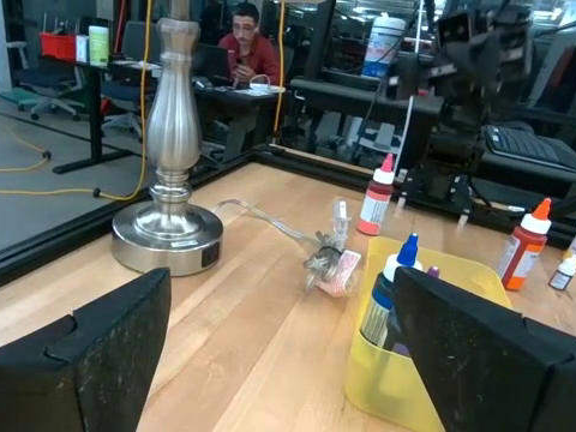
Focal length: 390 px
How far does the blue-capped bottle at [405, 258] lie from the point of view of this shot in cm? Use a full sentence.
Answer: Relative to the camera, the blue-capped bottle at [405, 258] sits at a depth of 30.6 cm.
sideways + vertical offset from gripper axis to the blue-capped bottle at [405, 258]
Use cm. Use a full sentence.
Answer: The in-plane displacement from the gripper axis to the blue-capped bottle at [405, 258] amounts to 11.2 cm to the right and 7.8 cm down.
